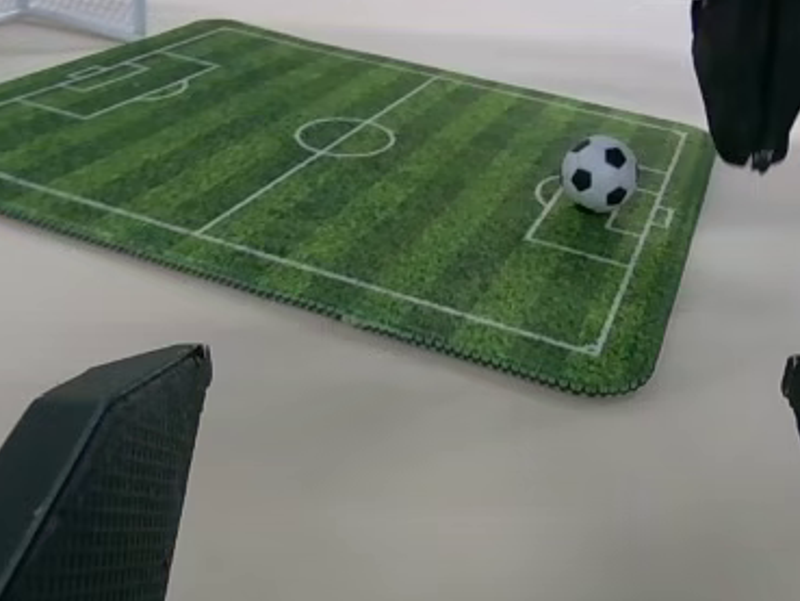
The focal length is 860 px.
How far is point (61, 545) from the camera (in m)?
0.07
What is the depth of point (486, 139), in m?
0.30
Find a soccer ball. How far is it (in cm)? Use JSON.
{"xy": [599, 165], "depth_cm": 25.1}
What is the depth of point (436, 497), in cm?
15.3
